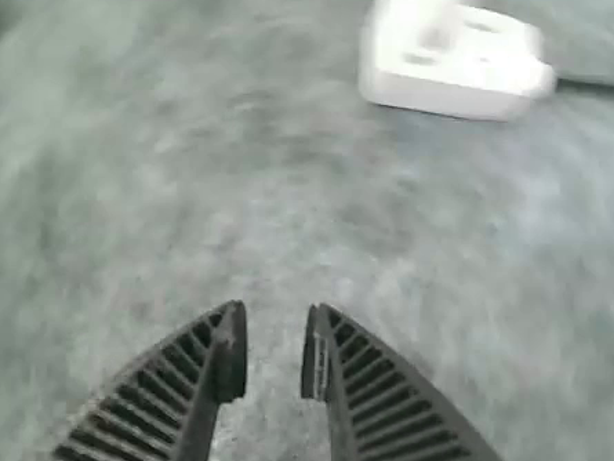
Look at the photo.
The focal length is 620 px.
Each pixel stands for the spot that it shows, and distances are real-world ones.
Measure the spot at pixel (558,14) to the spot at pixel (207,192), straight line.
14.3 centimeters
Is the spot at pixel (558,14) at a shallower depth than the spot at pixel (171,66)?
no
Is it more than 50 centimeters from the camera to the spot at pixel (570,276)?
no
Depth estimate for the spot at pixel (428,169), please.
19.4 centimeters
From where this photo was taken, how far away is the spot at pixel (207,192)?
18.1 centimeters
